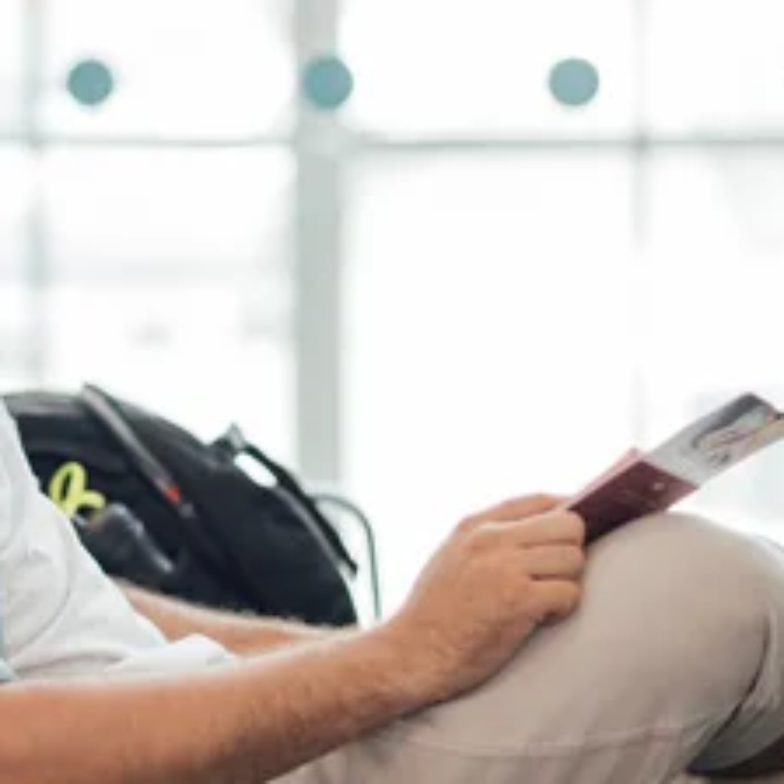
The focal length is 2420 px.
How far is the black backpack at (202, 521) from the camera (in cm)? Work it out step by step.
Opposite edges: (5, 396), (355, 621)
Actual span ≈ 45.8 cm
Span in pixels = √((355 − 5)² + (621 − 396)²) = 416 px
Depth = focal length × actual span ÷ span in pixels = 2420 × 45.8 ÷ 416 = 266.4 cm
